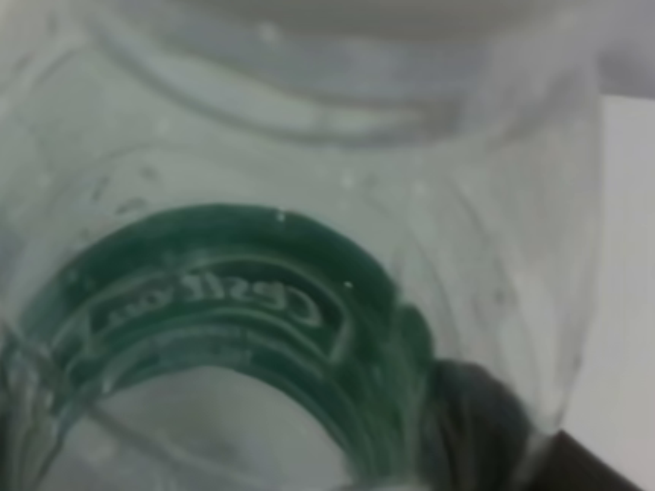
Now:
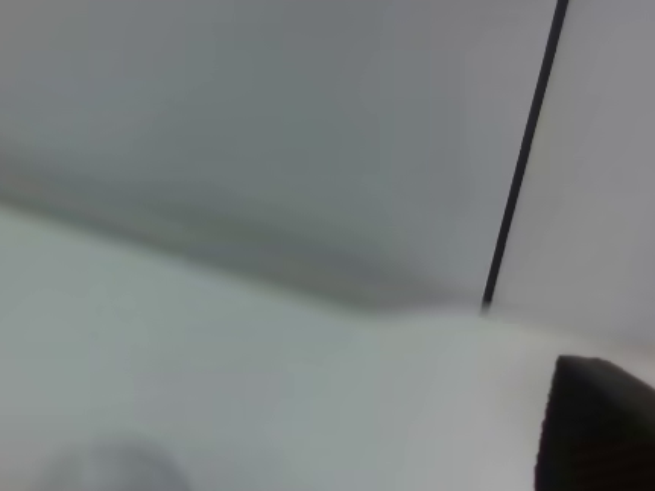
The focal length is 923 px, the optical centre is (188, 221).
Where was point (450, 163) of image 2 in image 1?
out of view
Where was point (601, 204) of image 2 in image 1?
out of view
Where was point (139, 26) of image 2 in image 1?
out of view
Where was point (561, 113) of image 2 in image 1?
out of view
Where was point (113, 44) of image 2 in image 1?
out of view
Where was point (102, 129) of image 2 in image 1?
out of view
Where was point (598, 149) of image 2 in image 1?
out of view
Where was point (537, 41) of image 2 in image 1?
out of view
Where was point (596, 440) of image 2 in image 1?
on the gripper
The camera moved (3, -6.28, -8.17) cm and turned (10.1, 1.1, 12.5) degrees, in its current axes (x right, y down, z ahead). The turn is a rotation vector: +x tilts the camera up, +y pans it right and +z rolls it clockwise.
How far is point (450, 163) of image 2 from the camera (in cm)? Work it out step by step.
Same point in image 1: out of view, so can't triangulate
Depth by eye ≈ 42.1 cm
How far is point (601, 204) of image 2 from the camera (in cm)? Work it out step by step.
Same point in image 1: out of view, so can't triangulate
Depth by eye ≈ 40.1 cm
